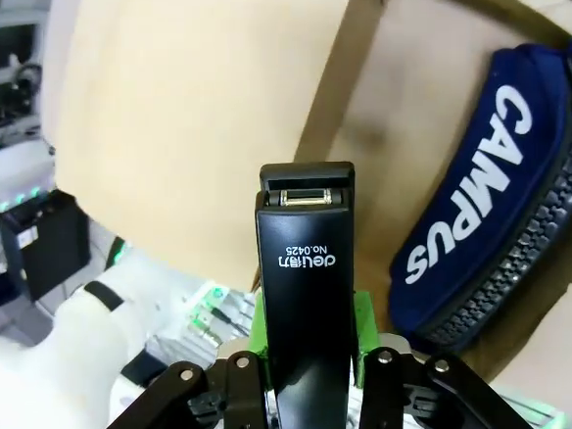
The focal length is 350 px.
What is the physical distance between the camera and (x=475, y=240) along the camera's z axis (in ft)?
0.616

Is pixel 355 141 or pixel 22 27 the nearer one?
pixel 355 141

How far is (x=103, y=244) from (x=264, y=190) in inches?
85.12

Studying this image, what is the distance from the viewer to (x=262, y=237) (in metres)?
0.101

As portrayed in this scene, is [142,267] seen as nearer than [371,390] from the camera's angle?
No

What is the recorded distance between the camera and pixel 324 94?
186 mm

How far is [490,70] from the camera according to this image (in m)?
0.193

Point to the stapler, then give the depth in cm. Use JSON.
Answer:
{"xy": [306, 271], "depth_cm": 10.1}

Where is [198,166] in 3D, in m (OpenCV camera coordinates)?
(-0.053, -0.029, 0.211)

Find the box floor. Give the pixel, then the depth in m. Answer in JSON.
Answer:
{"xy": [411, 133], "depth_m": 0.238}

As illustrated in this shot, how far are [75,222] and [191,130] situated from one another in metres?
1.986

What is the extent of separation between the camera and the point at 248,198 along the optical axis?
208 mm

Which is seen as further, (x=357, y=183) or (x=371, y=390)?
(x=357, y=183)

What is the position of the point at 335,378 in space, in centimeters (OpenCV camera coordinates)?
(1.7, 5.5, 11.0)

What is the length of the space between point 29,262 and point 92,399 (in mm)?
1725

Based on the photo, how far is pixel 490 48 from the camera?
0.634 ft

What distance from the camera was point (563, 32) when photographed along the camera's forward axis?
0.381ft

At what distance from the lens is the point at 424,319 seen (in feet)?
0.645

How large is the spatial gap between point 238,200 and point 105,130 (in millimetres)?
114

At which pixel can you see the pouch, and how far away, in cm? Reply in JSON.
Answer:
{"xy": [491, 202], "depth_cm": 19.0}
